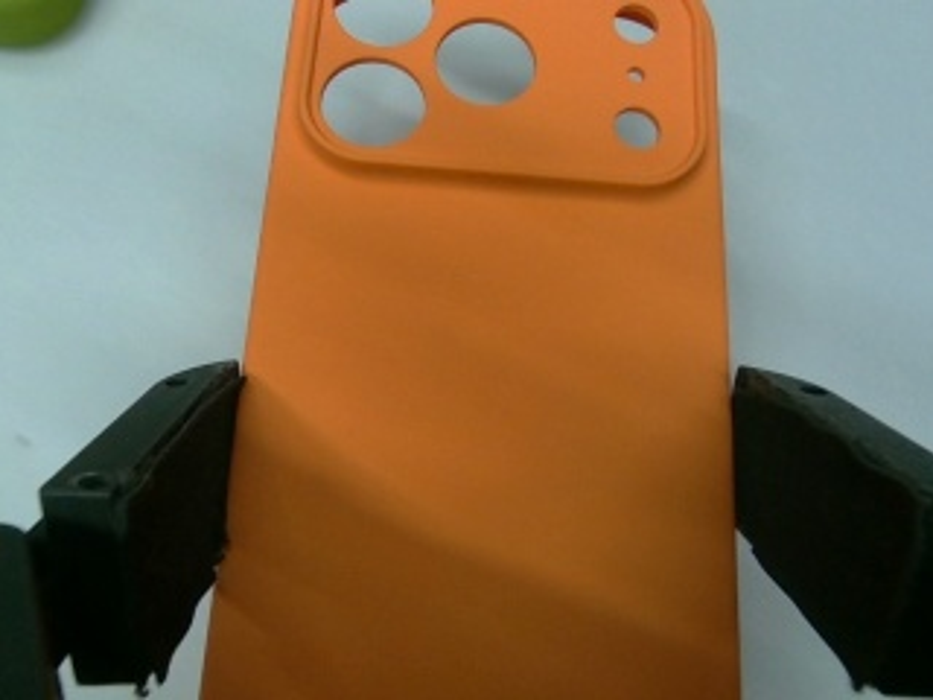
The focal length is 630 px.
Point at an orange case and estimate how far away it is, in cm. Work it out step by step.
Location: (482, 552)
Edges: (249, 350), (724, 350)
Size in pixels = 724 - 249 = 475 px
Physical size: about 6.7 cm
Distance = focal length * physical size / size in pixels = 630 * 6.7 / 475 = 8.9 cm
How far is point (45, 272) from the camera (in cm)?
14.4
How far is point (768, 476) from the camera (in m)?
0.08
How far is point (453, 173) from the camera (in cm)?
9.2
